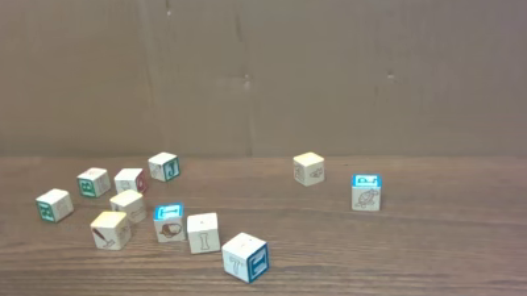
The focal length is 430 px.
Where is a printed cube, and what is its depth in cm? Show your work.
Pixel: (245, 247)
Endpoints: (222, 247), (267, 267)
Size in the image = sqrt((267 - 222)**2 + (267 - 247)**2) = 49 px
Actual size ~ 4.5 cm
Distance = focal length * actual size / size in the image = 430 * 4.5 / 49 = 39.5 cm
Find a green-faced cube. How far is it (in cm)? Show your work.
Pixel: (55, 207)
Endpoints: (38, 211), (71, 200)
Size in the image = sqrt((71 - 38)**2 + (211 - 200)**2) = 35 px
Actual size ~ 4.2 cm
Distance = focal length * actual size / size in the image = 430 * 4.2 / 35 = 51.6 cm
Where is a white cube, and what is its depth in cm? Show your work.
Pixel: (202, 224)
Endpoints: (201, 215), (205, 252)
Size in the image = sqrt((205 - 201)**2 + (252 - 215)**2) = 37 px
Actual size ~ 3.8 cm
Distance = focal length * actual size / size in the image = 430 * 3.8 / 37 = 44.2 cm
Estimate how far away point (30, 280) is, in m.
0.435
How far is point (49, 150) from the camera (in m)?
0.790
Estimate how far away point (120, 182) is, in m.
0.563
